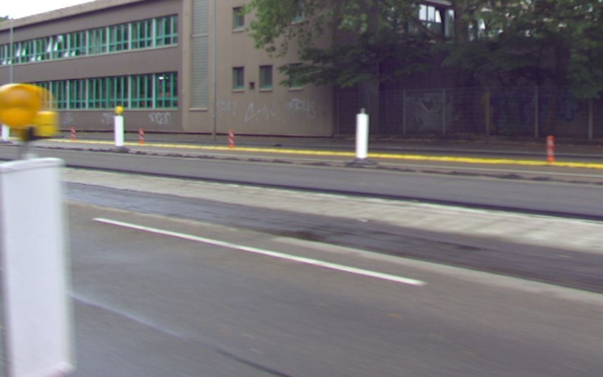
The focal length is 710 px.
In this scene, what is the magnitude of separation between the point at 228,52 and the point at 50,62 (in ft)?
90.0

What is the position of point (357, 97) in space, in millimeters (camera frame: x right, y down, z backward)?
(3106, -4949, -39349)

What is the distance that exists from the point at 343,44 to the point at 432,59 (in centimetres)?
500

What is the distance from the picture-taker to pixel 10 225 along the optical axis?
10.6 m

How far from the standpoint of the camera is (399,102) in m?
38.4

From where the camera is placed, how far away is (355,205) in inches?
457

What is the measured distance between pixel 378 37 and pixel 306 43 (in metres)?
3.77

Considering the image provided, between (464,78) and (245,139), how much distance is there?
1636cm

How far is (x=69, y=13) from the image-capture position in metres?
62.1

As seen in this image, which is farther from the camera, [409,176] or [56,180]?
[56,180]

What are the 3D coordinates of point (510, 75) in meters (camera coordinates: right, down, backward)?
(9.23, -4.81, -30.30)

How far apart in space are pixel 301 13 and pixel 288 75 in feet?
24.0

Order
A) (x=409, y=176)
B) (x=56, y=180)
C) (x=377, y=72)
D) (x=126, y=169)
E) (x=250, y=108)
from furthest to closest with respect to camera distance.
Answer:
1. (x=250, y=108)
2. (x=377, y=72)
3. (x=126, y=169)
4. (x=56, y=180)
5. (x=409, y=176)

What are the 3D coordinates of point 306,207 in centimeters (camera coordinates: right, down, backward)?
(10, 28, -1165)

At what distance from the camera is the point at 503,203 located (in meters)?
10.3

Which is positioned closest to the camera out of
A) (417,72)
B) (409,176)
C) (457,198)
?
(457,198)

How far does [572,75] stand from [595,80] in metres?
4.07

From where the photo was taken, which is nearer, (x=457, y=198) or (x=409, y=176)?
(x=457, y=198)

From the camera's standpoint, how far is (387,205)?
11.4m

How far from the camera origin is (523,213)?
967cm

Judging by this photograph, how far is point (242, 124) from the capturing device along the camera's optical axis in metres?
44.6

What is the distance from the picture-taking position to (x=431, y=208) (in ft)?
34.8

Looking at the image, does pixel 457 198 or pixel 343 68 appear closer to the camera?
pixel 457 198
